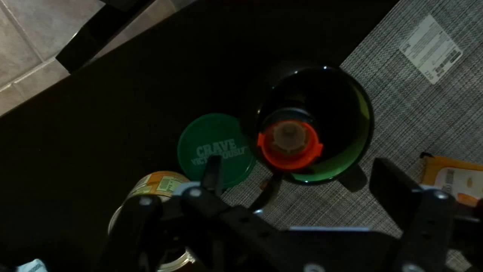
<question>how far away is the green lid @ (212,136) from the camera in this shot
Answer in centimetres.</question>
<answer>31.6cm or so.</answer>
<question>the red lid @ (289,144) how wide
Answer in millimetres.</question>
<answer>Best guess: 39mm.</answer>
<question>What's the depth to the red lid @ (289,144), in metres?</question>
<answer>It's roughly 0.197m from the lens.</answer>
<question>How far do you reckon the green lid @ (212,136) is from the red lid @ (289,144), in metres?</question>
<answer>My estimate is 0.138m.</answer>
